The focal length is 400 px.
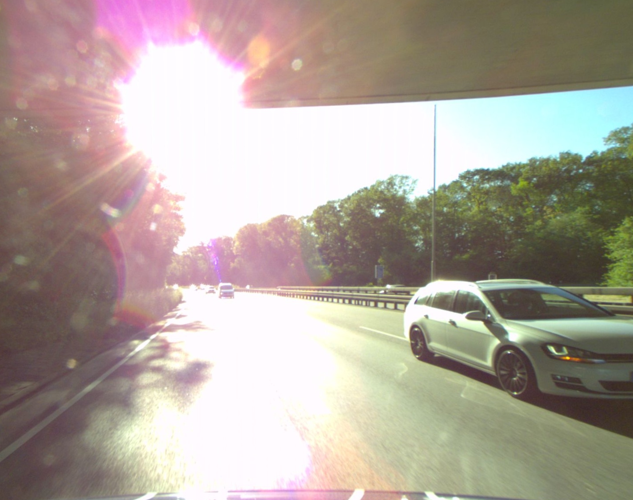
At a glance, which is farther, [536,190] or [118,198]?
[536,190]

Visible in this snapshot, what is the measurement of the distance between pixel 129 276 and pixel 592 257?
6660 centimetres

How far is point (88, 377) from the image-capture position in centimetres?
668

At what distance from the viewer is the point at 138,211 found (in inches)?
1128

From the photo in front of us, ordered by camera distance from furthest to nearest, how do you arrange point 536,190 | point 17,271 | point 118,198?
point 536,190
point 118,198
point 17,271

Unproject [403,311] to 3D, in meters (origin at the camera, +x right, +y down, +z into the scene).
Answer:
(1.58, 1.25, 8.54)

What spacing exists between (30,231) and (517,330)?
14.7 m

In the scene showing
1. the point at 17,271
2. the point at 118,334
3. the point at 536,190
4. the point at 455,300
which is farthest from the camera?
the point at 536,190

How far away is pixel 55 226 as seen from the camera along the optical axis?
51.0ft

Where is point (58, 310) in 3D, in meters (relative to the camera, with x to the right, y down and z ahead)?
(-8.69, 1.98, 11.82)

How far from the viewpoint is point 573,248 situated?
7500 centimetres

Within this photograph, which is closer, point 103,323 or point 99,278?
point 103,323

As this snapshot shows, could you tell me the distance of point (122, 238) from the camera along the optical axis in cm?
3070

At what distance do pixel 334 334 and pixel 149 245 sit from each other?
31.4m

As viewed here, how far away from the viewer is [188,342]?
11306 millimetres

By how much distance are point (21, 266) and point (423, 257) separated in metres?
79.6

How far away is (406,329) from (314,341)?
3495mm

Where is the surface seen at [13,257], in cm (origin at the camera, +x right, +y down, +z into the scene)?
(-1236, 20, 1410)

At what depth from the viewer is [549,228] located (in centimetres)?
7515

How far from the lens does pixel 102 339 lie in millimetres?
10577

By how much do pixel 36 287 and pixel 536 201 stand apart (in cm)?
8967

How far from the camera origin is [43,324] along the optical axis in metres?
10.8

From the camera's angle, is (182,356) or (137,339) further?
(137,339)
